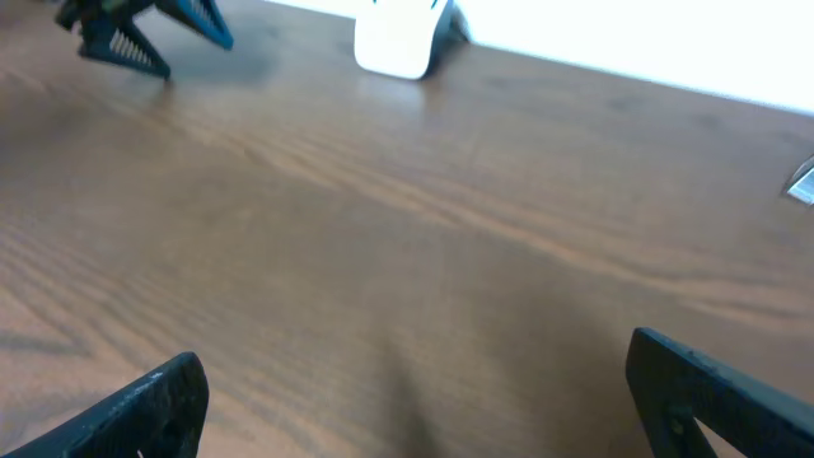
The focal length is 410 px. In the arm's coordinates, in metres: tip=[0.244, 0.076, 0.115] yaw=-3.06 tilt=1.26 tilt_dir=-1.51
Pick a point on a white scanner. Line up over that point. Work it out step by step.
White scanner: pixel (402, 26)
Spot straight below the gripper: below the image
Error right in the image ≈ -0.002 m
Error up in the image ≈ 0.412 m
Image right, in the arm's axes = (cos(yaw), sin(yaw)) = (cos(-3.06), sin(-3.06)) = (-0.997, -0.082)
Image up, in the arm's axes = (-sin(yaw), cos(yaw)) = (0.082, -0.997)
Move = error right · image right + error up · image up = -0.002 · (-0.997, -0.082) + 0.412 · (0.082, -0.997) = (0.036, -0.411) m
New position = tip + move = (0.244, 0.076) + (0.036, -0.411) = (0.280, -0.335) m
Distance to move = √(0.036² + (-0.411)²) = 0.413 m
Lined up before the move (within 0.02 m)? 0.413 ≥ 0.02, so no
